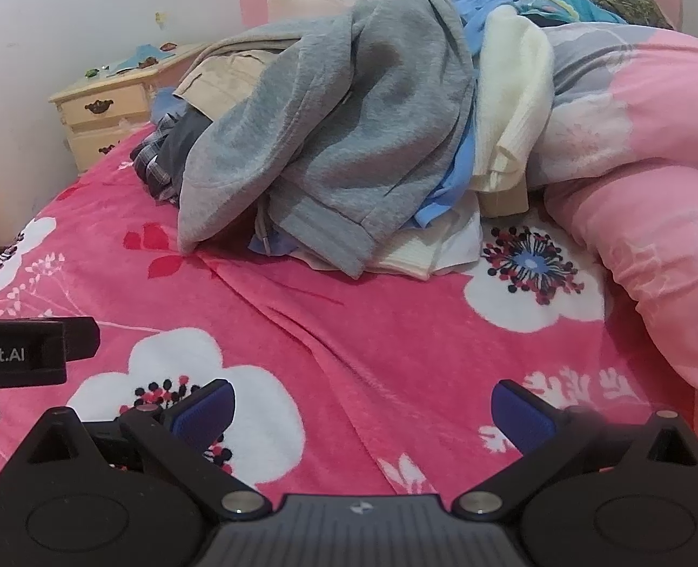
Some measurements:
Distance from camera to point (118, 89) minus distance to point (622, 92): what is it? Roughly 72.4 centimetres farther from the camera.
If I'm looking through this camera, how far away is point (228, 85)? That's 49.4 centimetres.
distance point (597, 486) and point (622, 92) They're about 38.1 centimetres apart.
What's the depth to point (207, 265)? I'd estimate 43.6 centimetres.
